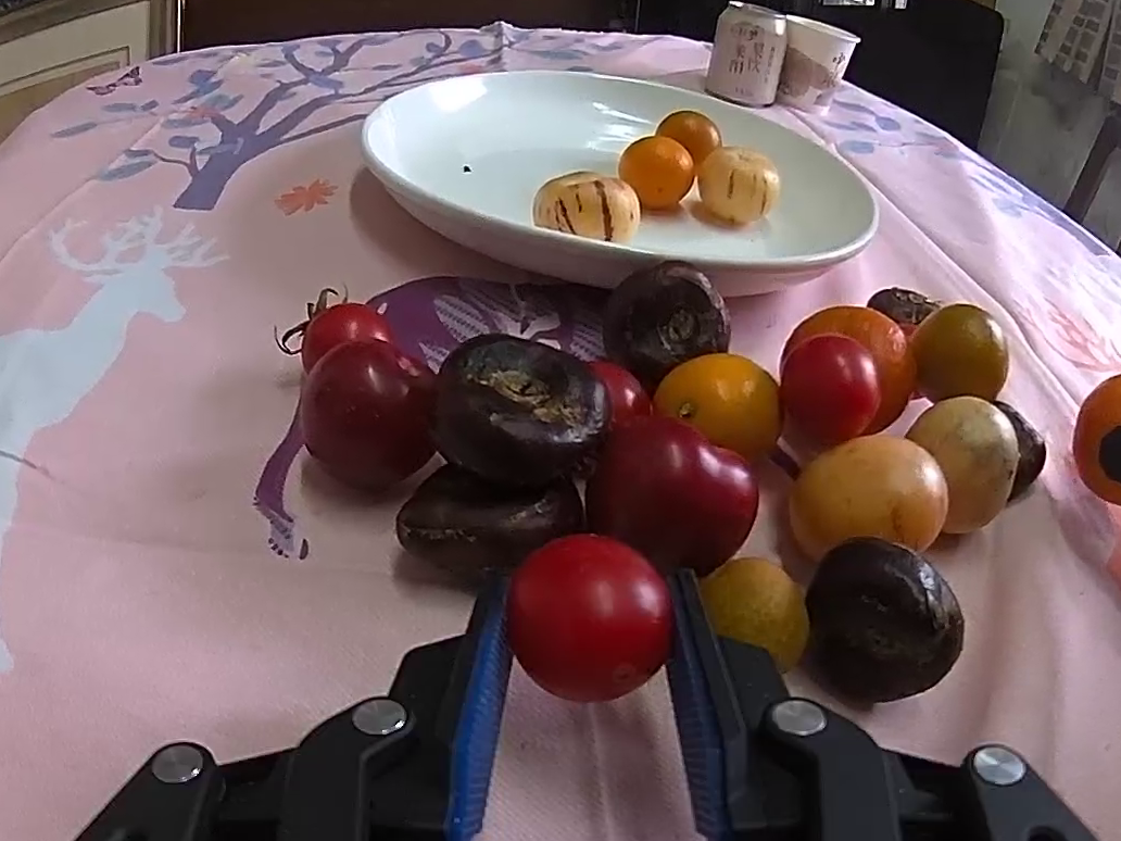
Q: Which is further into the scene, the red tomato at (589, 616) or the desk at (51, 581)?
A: the desk
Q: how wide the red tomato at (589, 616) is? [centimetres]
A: 2.8 centimetres
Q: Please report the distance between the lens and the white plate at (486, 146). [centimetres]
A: 34.7 centimetres
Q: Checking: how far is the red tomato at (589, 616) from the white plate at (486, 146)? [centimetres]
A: 31.1 centimetres
